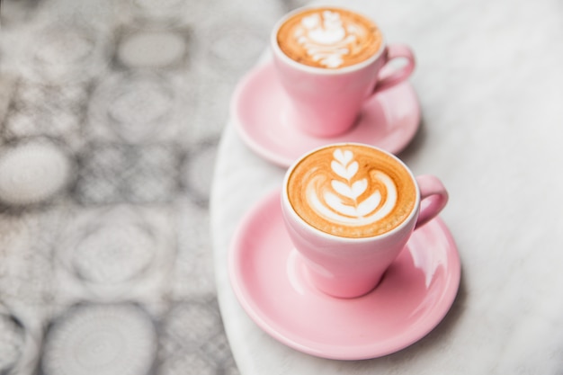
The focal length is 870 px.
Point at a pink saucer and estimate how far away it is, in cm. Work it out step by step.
Position in the image: (335, 316)
Endpoints: (230, 279), (451, 302)
Size in pixels = sqrt((451 - 230)**2 + (302 - 279)**2) = 222 px
Actual size ~ 14.2 cm
Distance from the camera = focal length * actual size / size in pixels = 870 * 14.2 / 222 = 55.6 cm
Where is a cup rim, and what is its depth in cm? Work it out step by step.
Position in the image: (339, 237)
Endpoints: (281, 192), (418, 207)
Size in pixels = sqrt((418 - 281)**2 + (207 - 192)**2) = 138 px
Actual size ~ 8.1 cm
Distance from the camera = focal length * actual size / size in pixels = 870 * 8.1 / 138 = 51.1 cm
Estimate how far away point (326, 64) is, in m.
0.626
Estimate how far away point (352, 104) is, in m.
0.644
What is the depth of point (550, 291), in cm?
56.3
